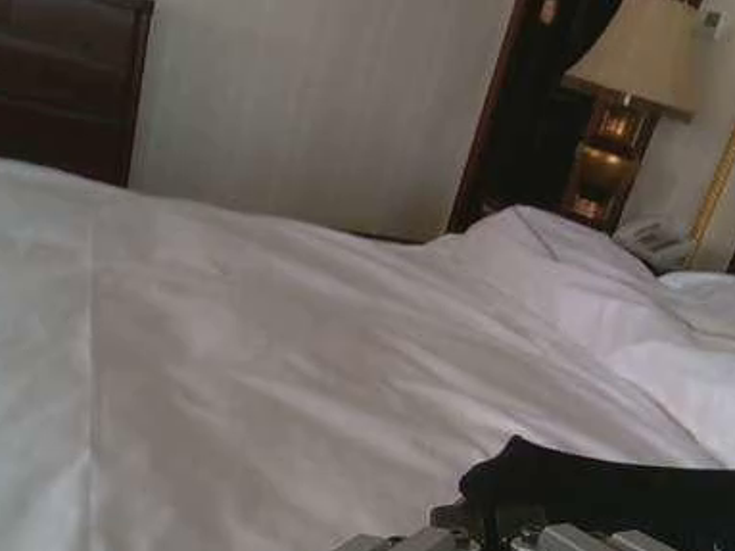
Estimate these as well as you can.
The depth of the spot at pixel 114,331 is eighty centimetres.
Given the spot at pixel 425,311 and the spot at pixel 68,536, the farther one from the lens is the spot at pixel 425,311.
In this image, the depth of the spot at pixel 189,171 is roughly three hundred twenty-five centimetres.
